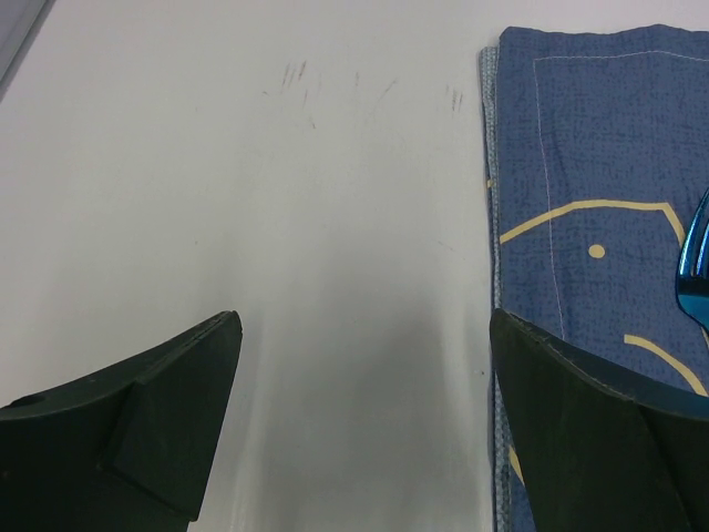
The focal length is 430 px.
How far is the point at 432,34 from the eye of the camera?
0.838ft

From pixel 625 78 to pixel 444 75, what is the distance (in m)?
0.097

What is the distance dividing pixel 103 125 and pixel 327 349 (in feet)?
0.579

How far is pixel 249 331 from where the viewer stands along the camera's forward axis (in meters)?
0.187

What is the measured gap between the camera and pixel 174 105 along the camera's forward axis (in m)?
0.239

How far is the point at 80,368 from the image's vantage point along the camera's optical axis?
0.598ft

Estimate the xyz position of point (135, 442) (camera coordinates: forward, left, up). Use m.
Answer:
(0.084, 0.044, -0.034)

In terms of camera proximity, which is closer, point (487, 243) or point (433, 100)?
point (487, 243)

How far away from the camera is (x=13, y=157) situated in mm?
227

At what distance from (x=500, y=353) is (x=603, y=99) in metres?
0.170

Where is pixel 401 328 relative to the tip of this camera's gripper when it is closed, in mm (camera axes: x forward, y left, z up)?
(37, -17, -7)

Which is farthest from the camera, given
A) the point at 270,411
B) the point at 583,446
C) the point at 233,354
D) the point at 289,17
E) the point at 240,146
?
the point at 289,17

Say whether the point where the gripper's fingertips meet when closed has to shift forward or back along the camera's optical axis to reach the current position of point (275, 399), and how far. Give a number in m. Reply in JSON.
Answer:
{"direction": "forward", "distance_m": 0.027}

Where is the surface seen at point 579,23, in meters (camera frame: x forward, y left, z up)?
(0.256, -0.132, 0.145)

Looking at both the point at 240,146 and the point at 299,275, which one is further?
the point at 240,146

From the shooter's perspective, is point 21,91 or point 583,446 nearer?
point 583,446

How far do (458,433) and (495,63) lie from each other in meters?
0.198

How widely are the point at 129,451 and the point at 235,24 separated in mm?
260

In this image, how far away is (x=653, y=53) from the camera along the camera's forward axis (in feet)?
0.760

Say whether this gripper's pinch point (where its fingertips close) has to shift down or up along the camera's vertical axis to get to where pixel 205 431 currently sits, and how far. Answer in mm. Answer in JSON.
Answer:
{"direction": "down", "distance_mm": 27}

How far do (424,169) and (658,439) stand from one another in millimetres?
172

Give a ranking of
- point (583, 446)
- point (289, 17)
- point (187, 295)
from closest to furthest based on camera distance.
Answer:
1. point (583, 446)
2. point (187, 295)
3. point (289, 17)

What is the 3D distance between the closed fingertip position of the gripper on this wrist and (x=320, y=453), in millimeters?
59

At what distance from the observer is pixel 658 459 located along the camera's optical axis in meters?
0.063

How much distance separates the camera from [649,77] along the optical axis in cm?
23.1

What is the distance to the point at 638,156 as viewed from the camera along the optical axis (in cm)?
21.5

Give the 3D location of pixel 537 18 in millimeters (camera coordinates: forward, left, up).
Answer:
(259, -107, 150)
